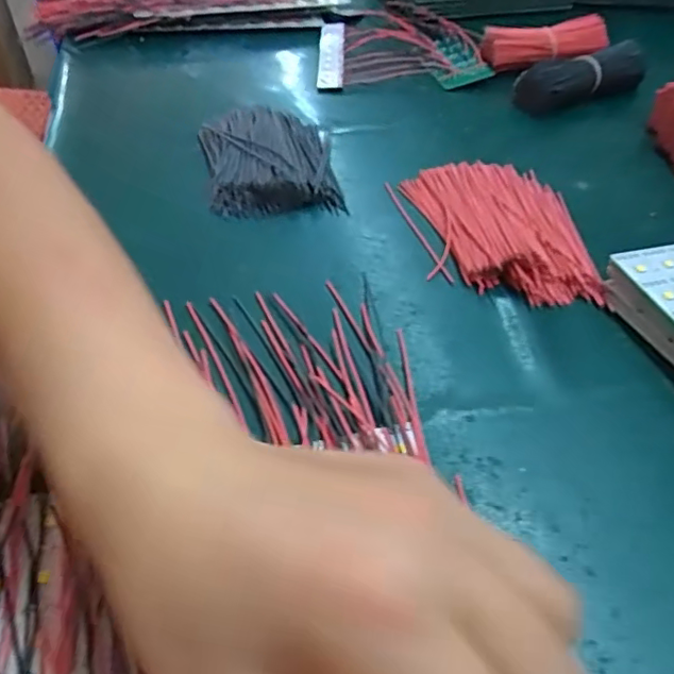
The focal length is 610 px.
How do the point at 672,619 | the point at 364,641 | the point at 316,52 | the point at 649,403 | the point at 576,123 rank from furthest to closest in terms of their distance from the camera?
the point at 316,52 → the point at 576,123 → the point at 649,403 → the point at 672,619 → the point at 364,641

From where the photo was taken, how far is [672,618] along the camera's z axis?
234mm

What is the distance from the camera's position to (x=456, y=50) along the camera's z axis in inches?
24.00

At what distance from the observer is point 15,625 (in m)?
0.228

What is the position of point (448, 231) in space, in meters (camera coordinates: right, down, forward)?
(0.073, -0.069, 0.399)

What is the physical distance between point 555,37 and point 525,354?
1.280 ft

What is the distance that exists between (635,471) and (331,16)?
619 mm

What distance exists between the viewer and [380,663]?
0.116 m

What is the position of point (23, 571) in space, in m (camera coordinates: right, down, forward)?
(-0.125, 0.093, 0.242)

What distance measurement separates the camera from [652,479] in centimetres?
27.4

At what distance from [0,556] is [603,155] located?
1.552 ft

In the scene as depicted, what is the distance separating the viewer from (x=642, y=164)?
1.533 feet

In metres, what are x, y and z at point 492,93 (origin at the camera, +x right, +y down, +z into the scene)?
(0.143, -0.224, 0.557)

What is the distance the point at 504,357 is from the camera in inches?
12.93

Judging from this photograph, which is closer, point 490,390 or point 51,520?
point 51,520

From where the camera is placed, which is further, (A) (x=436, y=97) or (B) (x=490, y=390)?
(A) (x=436, y=97)

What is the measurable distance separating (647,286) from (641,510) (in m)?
0.128

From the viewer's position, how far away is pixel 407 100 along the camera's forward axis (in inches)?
21.93

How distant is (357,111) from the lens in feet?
1.773

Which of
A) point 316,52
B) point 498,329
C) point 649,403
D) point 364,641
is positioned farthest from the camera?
point 316,52

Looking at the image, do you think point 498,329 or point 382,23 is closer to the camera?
point 498,329

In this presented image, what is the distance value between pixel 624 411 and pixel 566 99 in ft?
1.098

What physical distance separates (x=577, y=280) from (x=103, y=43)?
55.8 centimetres
